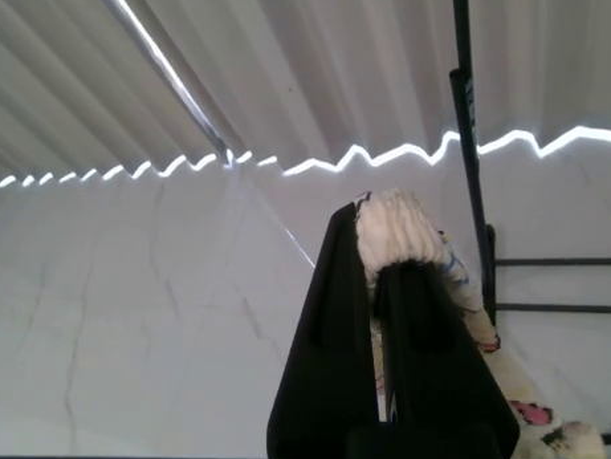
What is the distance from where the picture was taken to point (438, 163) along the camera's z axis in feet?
4.980

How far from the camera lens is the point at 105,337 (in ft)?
5.235

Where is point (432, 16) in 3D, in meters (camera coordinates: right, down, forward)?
(0.349, -0.582, 1.153)

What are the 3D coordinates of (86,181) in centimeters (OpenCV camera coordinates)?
(-106.4, -23.7, 215.9)

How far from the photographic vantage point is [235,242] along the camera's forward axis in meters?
1.636

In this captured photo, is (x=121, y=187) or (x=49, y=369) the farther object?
(x=121, y=187)

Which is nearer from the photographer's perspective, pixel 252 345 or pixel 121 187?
pixel 252 345

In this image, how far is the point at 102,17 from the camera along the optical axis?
138.6 cm

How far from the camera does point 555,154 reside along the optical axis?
4.491ft

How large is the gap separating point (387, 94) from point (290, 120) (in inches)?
14.53

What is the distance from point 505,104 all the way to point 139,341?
57.03 inches

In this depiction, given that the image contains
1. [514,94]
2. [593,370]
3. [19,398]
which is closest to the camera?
[593,370]

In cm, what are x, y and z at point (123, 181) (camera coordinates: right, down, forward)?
(-84.4, -22.6, 206.0)

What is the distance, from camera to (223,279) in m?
1.565

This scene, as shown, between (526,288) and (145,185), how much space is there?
1.617 metres

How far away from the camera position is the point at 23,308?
72.13 inches

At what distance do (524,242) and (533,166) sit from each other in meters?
0.291

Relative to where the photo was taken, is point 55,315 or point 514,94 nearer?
point 514,94

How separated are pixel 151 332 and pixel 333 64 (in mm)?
1095

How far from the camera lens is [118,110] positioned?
1.746m

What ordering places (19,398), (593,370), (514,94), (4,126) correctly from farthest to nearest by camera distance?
1. (4,126)
2. (19,398)
3. (514,94)
4. (593,370)

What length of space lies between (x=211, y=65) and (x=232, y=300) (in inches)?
31.44

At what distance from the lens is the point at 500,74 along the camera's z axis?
1.235 meters
